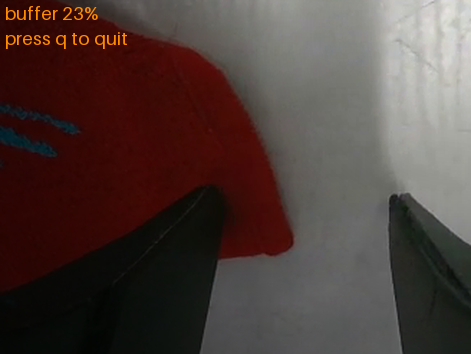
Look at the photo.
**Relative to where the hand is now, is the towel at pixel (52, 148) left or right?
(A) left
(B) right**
A

